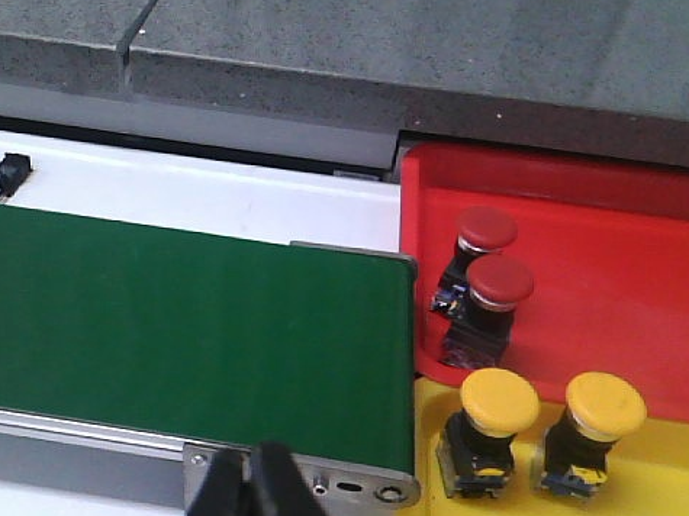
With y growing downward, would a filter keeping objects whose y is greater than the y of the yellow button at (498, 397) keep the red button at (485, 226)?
No.

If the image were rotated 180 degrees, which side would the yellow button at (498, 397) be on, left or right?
Left.

